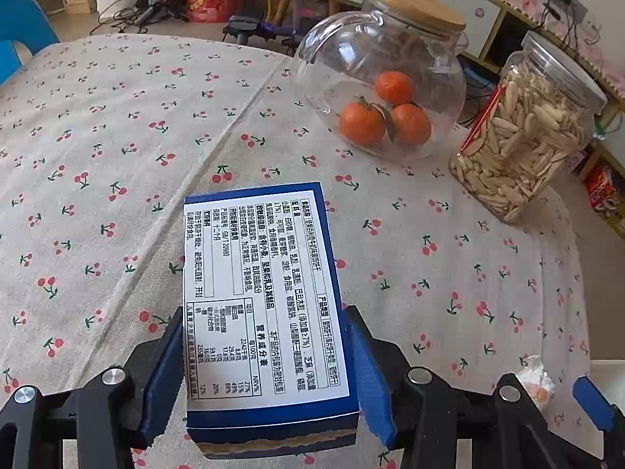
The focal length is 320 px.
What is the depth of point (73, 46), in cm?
33.2
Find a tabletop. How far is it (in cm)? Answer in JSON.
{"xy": [64, 214], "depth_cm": 19.8}
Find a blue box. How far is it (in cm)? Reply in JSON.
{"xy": [267, 302], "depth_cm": 10.6}
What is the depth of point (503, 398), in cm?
5.7
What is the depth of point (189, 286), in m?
0.11
